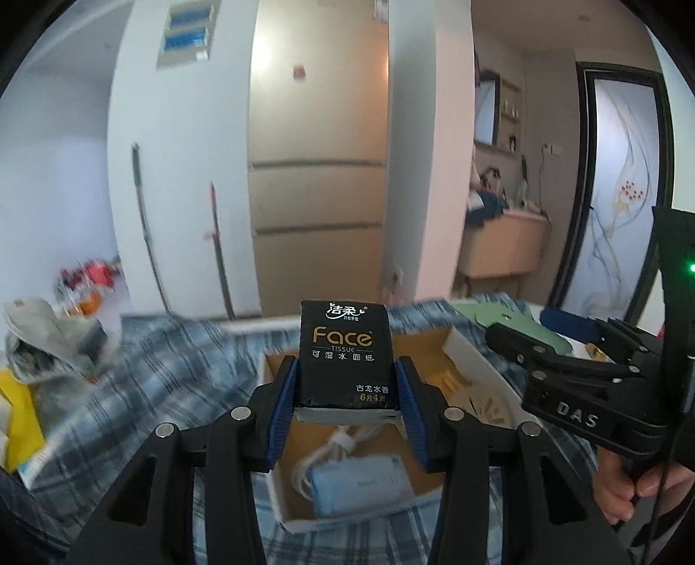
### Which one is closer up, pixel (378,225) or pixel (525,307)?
That would be pixel (525,307).

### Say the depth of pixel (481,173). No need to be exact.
The camera is 1550 mm from pixel (481,173).

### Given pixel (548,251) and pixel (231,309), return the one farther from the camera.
Pixel (548,251) is further.

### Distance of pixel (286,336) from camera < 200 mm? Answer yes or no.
No

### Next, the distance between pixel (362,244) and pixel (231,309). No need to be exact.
About 725 mm apart.

